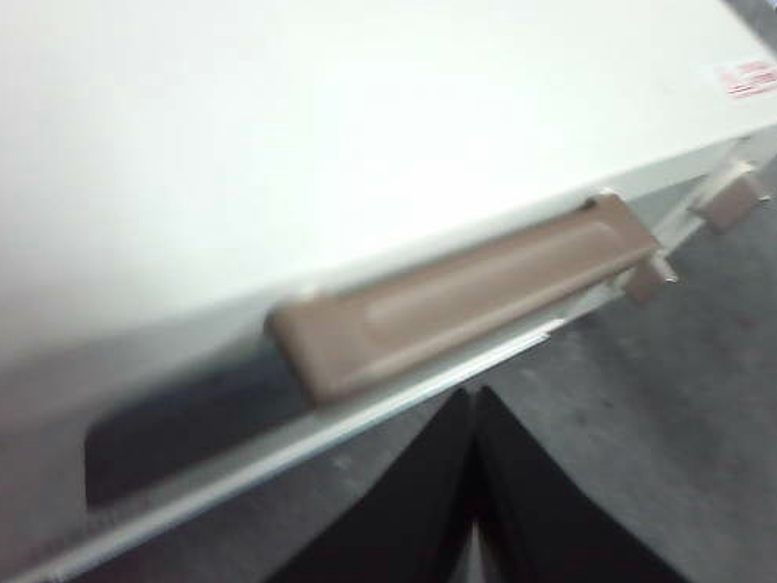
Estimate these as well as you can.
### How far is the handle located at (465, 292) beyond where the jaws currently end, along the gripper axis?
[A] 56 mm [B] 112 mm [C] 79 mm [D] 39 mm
[C]

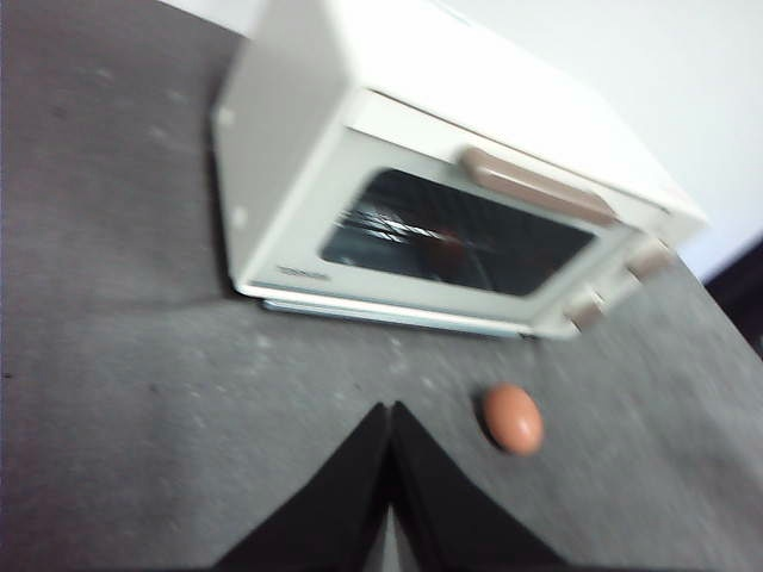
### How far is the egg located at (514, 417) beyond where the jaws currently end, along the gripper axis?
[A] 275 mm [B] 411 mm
[A]

